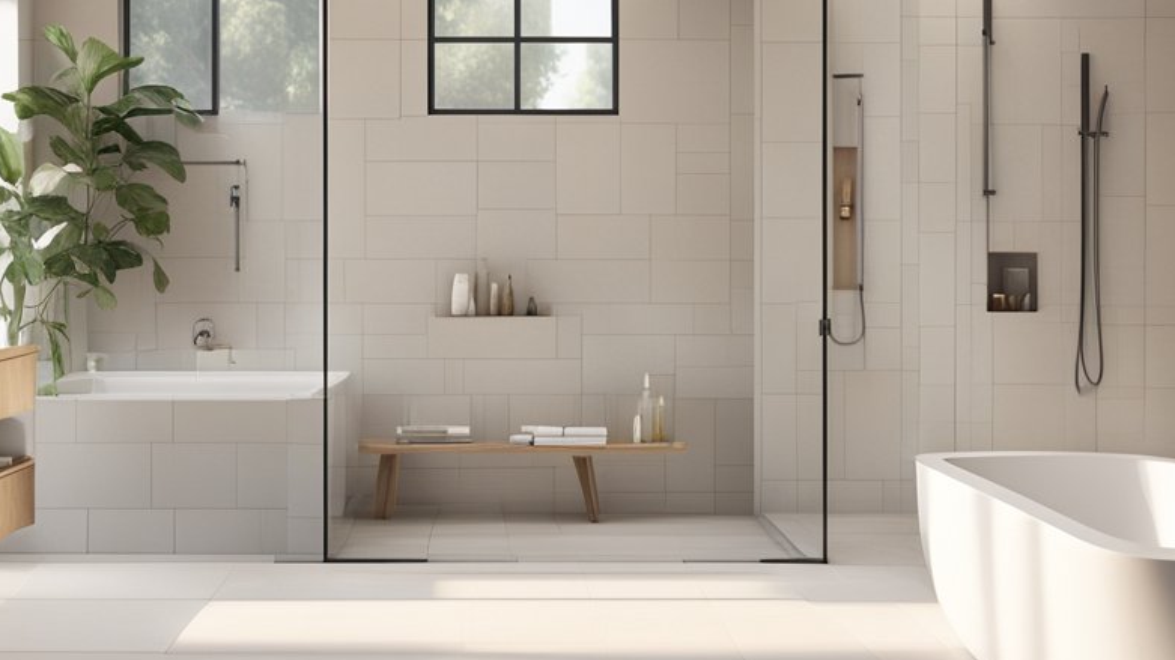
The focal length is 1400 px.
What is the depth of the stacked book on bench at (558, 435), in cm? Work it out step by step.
Edge pixels: (510, 435), (608, 437)
Real size: about 39.0 cm
Apparent size = sqrt((608 - 510)^2 + (437 - 435)^2) = 98 px
Distance from the camera = focal length * real size / apparent size = 1400 * 39.0 / 98 = 557.1 cm
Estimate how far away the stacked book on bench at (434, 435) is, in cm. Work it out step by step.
Edge pixels: (395, 434), (472, 434)
Real size: about 30.7 cm
Apparent size = 472 - 395 = 77 px
Distance from the camera = focal length * real size / apparent size = 1400 * 30.7 / 77 = 558.2 cm
